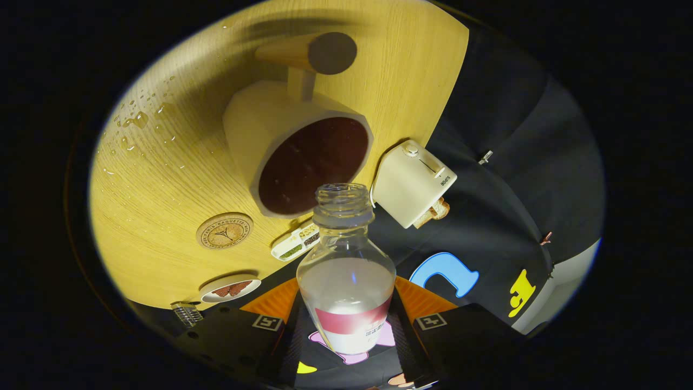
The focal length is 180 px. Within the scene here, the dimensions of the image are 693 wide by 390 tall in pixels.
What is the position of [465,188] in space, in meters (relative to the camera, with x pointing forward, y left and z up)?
(0.739, -0.586, 0.042)

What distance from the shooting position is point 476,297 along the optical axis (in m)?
0.48

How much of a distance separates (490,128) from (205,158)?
1056mm

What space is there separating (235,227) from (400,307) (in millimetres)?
239

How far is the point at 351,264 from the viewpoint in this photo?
9.1cm

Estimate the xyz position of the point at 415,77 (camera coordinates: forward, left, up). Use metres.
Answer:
(0.244, -0.129, 0.259)

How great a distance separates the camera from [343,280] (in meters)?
0.09

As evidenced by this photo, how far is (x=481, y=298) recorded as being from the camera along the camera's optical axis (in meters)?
0.47

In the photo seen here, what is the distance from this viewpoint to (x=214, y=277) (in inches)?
9.53

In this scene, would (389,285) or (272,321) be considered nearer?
(272,321)

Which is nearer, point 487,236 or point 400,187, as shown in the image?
point 400,187

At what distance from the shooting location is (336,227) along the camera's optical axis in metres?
0.09

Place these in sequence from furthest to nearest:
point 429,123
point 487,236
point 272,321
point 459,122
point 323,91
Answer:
point 459,122 → point 487,236 → point 429,123 → point 323,91 → point 272,321

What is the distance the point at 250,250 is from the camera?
28.9 cm

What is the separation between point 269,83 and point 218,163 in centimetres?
10.4

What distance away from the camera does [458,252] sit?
1.949 feet

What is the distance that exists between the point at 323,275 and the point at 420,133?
50.7 centimetres
